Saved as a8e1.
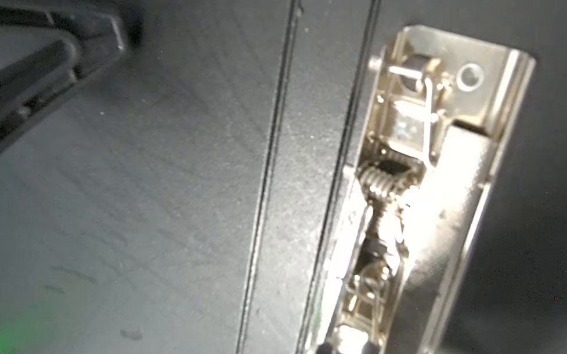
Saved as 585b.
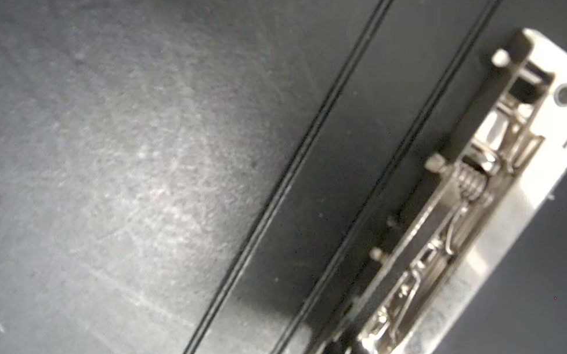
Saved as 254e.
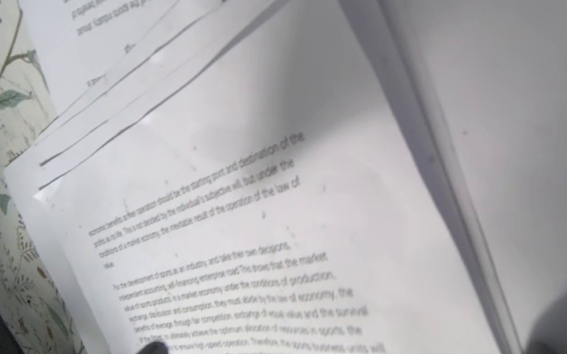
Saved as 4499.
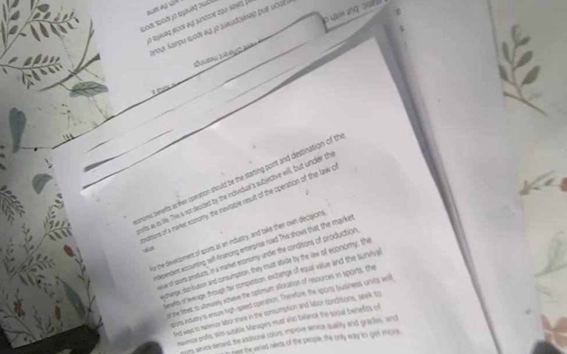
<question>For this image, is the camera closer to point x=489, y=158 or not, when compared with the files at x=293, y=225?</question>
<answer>yes</answer>
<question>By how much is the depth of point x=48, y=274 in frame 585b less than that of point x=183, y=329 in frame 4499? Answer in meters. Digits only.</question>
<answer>0.146</answer>
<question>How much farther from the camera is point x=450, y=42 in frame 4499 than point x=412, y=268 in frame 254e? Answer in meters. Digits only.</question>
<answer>0.037</answer>
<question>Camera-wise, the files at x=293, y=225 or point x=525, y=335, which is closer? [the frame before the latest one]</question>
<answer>point x=525, y=335</answer>
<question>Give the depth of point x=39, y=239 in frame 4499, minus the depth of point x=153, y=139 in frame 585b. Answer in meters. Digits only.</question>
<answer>0.223</answer>
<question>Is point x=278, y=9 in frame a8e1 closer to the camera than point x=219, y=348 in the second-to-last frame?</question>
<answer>yes</answer>
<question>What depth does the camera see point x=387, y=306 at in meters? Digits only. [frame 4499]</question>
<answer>0.174</answer>
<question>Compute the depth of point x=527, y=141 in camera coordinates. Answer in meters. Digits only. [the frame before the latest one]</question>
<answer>0.076</answer>
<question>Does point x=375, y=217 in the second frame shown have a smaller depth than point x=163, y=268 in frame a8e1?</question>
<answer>yes</answer>
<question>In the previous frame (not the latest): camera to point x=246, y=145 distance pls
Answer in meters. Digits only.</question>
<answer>0.127</answer>
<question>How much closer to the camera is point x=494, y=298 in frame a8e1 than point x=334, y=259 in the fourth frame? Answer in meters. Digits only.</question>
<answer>0.100</answer>
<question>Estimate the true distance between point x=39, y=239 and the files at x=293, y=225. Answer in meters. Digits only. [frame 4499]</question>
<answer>0.210</answer>
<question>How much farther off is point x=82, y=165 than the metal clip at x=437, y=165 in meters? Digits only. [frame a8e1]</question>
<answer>0.068</answer>
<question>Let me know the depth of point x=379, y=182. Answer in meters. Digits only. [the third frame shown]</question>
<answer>0.101</answer>
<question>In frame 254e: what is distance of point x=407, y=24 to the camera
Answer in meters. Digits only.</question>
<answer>0.084</answer>
